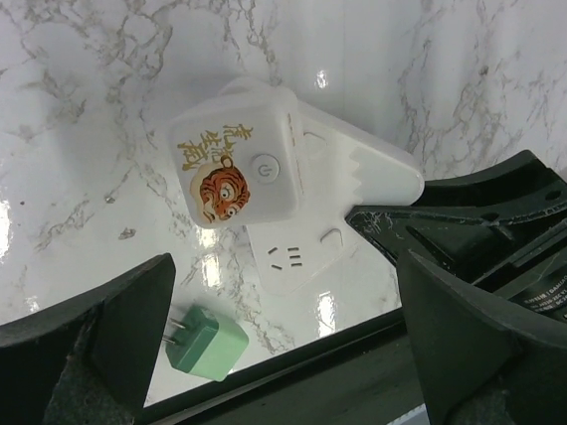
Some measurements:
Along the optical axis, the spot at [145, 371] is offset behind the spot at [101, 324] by 0.028 m.
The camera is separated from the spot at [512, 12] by 0.354 m.
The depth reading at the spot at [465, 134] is 0.370 m.
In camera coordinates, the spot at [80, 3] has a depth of 0.202 m.
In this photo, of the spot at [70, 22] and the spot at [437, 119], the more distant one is the spot at [437, 119].
